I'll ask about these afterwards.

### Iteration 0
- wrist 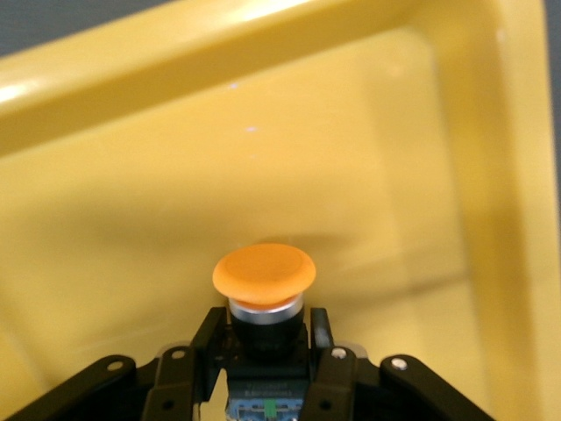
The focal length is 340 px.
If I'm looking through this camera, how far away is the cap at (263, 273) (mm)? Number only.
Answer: 121
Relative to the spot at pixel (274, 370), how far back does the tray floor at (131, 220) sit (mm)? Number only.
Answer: 22

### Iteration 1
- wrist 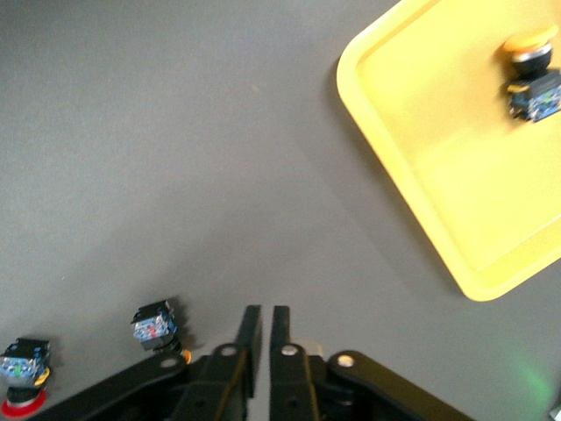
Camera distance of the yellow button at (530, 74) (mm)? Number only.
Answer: 311
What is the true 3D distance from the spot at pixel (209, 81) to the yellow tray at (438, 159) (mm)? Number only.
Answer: 242

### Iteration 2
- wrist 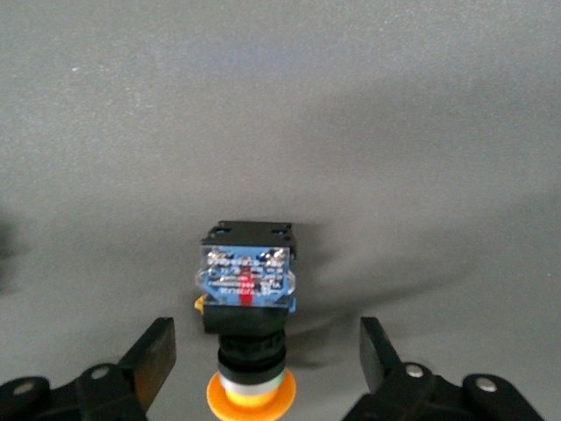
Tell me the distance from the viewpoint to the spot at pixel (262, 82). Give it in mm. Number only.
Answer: 132
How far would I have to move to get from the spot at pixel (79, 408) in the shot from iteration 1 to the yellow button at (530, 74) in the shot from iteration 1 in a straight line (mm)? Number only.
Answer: 402

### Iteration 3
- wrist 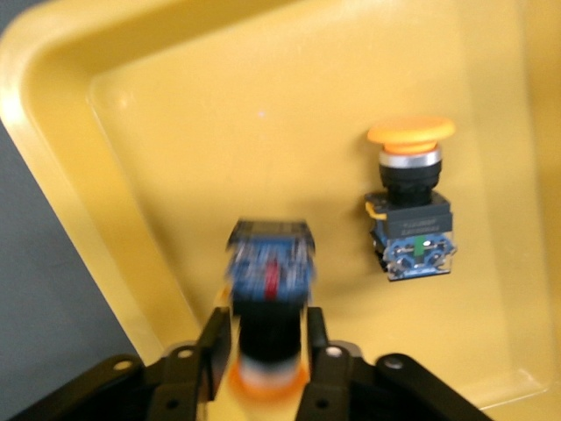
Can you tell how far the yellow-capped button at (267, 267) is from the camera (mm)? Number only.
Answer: 133
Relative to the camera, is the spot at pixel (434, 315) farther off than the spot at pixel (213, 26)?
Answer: Yes
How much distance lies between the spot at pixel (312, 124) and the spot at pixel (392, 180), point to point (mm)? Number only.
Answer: 50
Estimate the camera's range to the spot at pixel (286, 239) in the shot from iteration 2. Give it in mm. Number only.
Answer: 133
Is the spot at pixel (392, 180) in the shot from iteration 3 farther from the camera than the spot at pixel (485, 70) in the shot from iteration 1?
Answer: No
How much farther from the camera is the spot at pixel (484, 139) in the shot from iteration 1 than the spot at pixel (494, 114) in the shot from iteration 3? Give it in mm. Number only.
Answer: 171
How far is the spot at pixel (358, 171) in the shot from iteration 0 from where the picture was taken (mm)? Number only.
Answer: 147
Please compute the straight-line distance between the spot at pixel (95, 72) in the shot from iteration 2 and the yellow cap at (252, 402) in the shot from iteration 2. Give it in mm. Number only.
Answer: 148
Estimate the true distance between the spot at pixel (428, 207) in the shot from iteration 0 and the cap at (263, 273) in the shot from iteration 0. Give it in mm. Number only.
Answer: 83
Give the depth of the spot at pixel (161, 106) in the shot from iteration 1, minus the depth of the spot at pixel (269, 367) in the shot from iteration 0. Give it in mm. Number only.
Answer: 182
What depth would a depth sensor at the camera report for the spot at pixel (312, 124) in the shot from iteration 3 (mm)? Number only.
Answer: 177
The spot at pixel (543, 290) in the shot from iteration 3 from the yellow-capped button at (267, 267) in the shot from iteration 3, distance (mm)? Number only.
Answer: 194
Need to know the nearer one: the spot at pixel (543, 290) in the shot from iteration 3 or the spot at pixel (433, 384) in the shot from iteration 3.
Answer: spot at pixel (433, 384) in the shot from iteration 3
